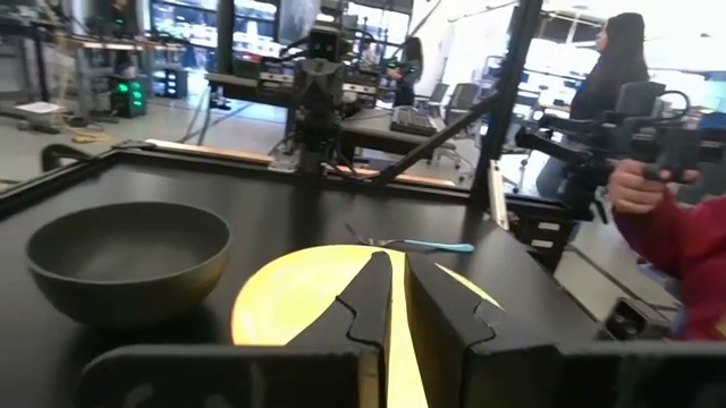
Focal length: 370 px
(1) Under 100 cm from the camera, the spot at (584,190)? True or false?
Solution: true
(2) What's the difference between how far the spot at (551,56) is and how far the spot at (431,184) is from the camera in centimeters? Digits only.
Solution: 315.6
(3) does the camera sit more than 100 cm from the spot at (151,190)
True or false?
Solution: false
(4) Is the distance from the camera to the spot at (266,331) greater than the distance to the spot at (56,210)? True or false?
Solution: false
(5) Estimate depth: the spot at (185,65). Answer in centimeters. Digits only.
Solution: 452.9
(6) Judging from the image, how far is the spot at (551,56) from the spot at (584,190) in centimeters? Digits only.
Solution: 388.2
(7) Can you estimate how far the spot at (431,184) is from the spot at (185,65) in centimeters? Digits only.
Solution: 473.5
